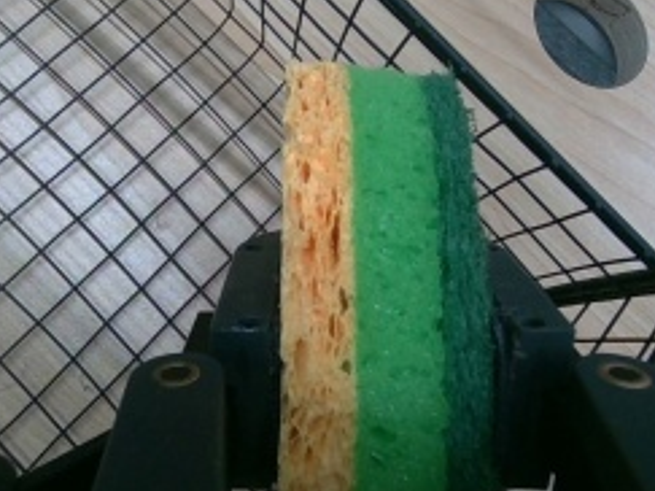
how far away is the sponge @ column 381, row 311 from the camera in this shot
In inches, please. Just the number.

2.9

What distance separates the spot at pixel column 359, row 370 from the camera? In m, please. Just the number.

0.071

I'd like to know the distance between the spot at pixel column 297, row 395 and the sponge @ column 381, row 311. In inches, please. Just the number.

0.6

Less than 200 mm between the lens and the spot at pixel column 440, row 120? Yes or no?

Yes.

